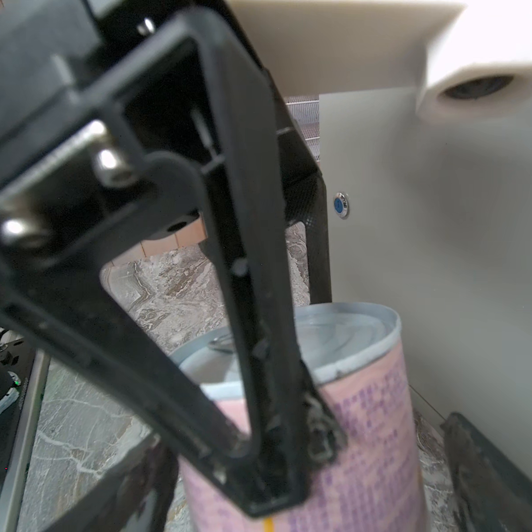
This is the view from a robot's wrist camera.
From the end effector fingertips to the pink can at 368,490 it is 3 cm.
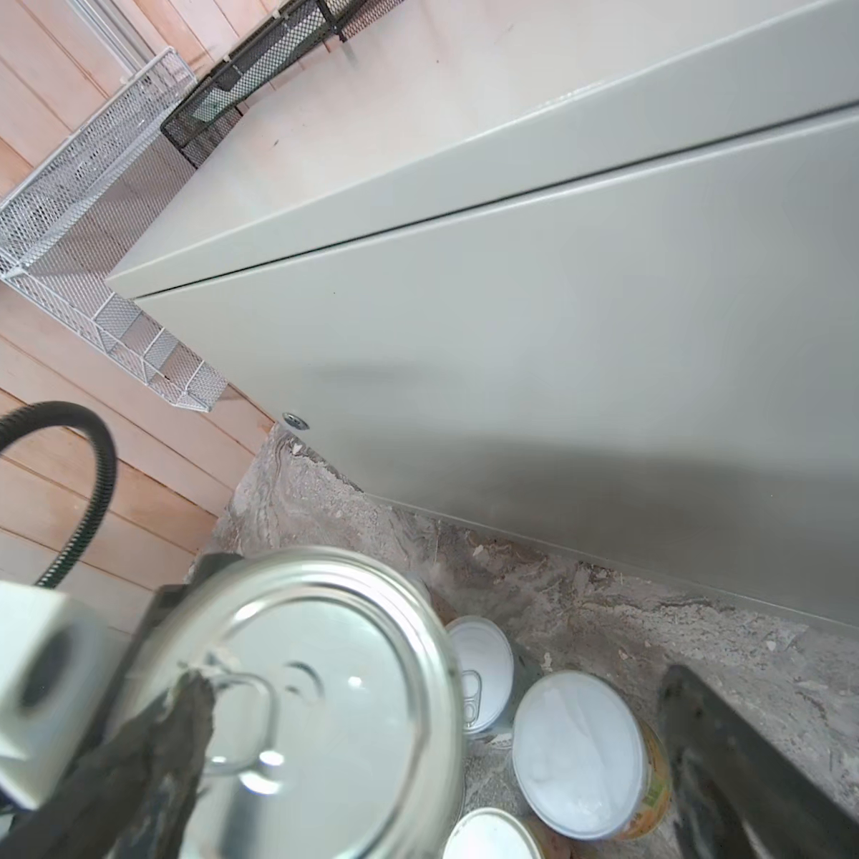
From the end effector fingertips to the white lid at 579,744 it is 23 cm.
